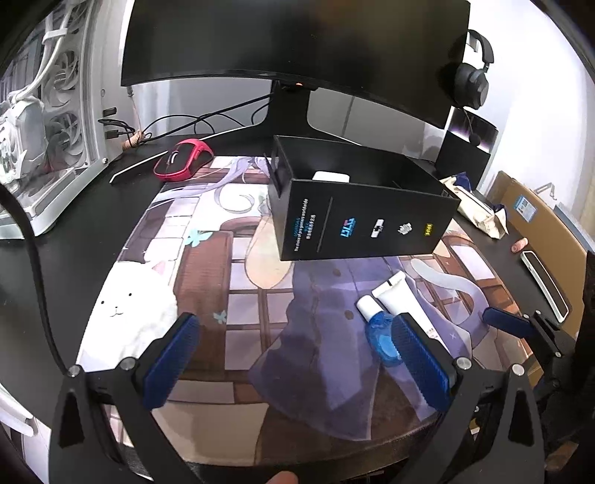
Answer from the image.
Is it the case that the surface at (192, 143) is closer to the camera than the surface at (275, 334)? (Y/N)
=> N
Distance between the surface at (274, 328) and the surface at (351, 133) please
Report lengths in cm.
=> 54.3
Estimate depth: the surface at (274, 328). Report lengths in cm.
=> 14.2
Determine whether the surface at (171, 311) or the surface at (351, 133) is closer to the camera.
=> surface at (171, 311)
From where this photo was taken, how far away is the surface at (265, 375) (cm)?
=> 11.7
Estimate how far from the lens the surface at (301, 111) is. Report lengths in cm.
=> 44.3
